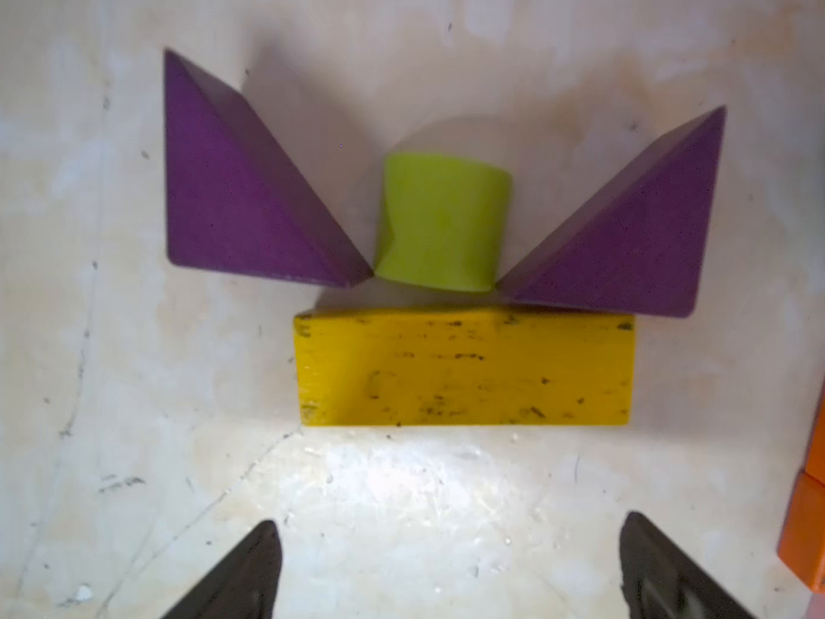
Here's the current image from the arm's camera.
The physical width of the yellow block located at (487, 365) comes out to 3.0 cm.
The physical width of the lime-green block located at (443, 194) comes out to 3.3 cm.
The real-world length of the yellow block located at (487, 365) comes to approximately 9.2 cm.
